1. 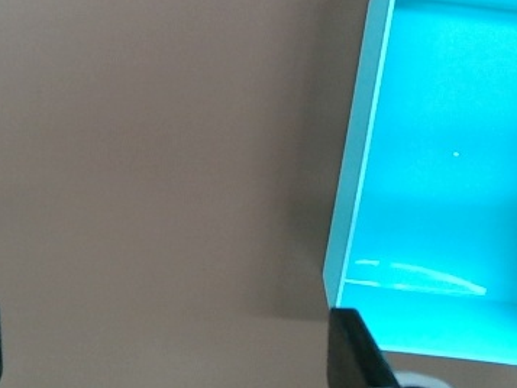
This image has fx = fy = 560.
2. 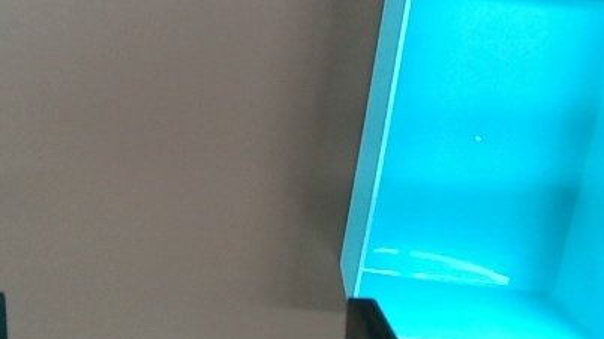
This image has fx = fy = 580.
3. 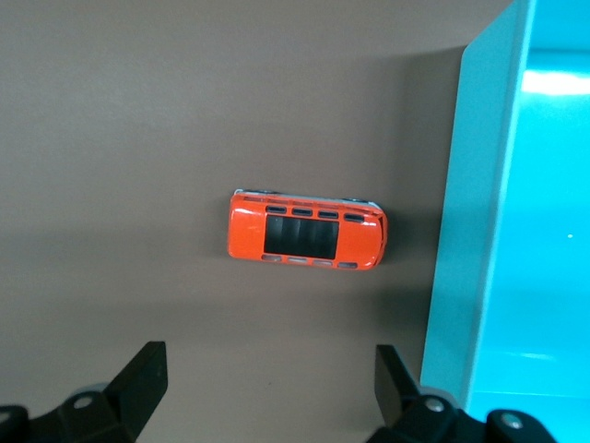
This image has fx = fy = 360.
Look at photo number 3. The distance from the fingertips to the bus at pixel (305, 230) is 10 centimetres.
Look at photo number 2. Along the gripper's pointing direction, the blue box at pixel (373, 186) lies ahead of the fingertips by 30 centimetres.
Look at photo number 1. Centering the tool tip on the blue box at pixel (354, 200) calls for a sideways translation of 14 centimetres to the right.
